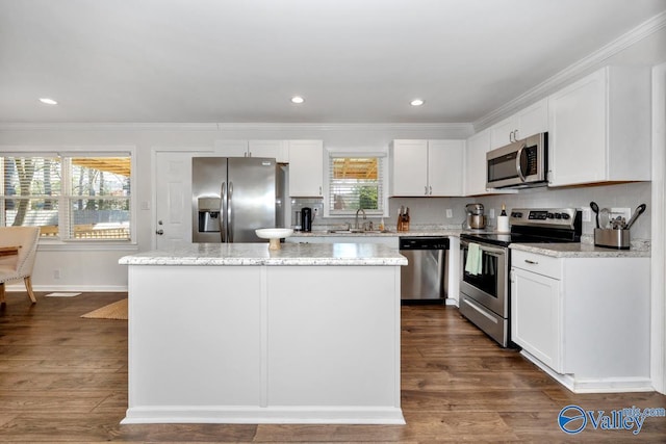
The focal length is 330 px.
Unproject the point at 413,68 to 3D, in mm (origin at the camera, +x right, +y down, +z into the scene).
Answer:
(673, -1286, 2736)

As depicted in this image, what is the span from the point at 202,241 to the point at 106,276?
1944 mm

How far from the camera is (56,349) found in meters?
2.68

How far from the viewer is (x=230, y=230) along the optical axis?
144 inches

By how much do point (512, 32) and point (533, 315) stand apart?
1970 millimetres

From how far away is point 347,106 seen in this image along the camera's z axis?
12.2ft

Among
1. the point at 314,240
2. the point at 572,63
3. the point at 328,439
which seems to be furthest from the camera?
the point at 314,240

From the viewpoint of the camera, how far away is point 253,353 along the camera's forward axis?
178cm

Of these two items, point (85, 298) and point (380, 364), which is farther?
point (85, 298)

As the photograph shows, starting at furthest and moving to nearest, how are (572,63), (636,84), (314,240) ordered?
(314,240) > (572,63) > (636,84)

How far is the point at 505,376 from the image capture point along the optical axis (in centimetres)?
226

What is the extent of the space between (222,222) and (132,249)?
1853 millimetres

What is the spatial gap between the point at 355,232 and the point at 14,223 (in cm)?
479

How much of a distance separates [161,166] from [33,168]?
181cm

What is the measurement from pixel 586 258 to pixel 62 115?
560 centimetres

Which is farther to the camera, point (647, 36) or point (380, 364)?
point (647, 36)

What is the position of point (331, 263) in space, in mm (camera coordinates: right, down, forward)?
(-8, 220, 1732)

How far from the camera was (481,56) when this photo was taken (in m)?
2.55

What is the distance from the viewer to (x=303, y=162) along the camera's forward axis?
4219mm

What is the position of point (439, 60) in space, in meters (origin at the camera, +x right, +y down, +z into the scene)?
(0.85, -1.29, 2.62)

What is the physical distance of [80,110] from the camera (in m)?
3.88

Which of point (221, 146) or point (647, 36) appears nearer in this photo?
point (647, 36)

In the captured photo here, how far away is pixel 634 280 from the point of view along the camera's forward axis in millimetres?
2082
